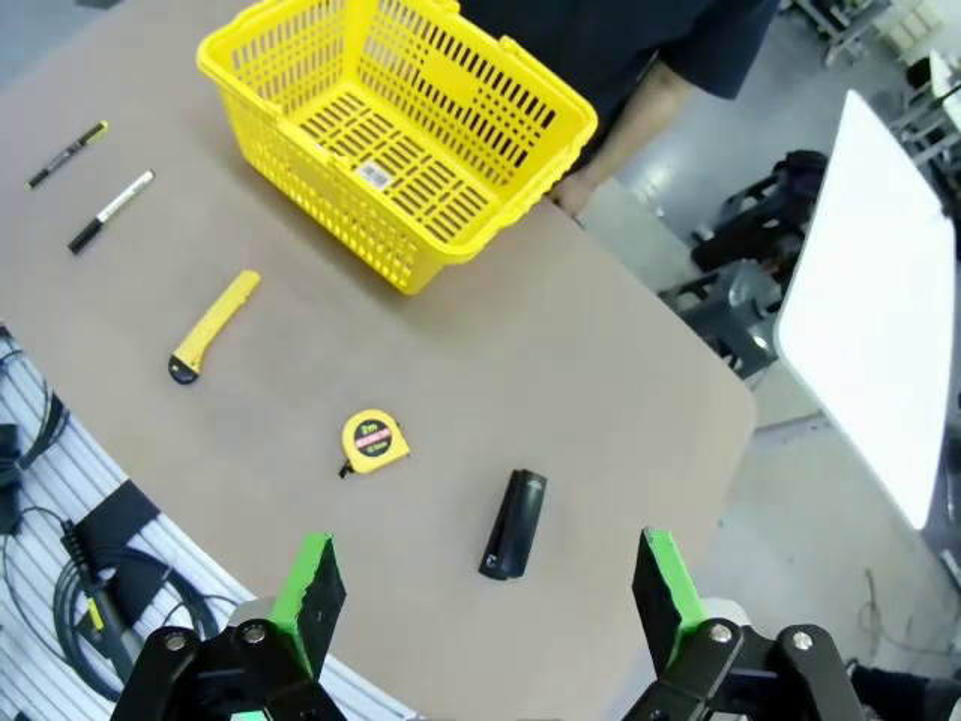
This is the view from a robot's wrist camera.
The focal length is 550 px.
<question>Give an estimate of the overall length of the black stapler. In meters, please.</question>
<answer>0.115 metres.</answer>
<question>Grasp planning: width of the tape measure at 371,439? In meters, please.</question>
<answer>0.059 metres.</answer>
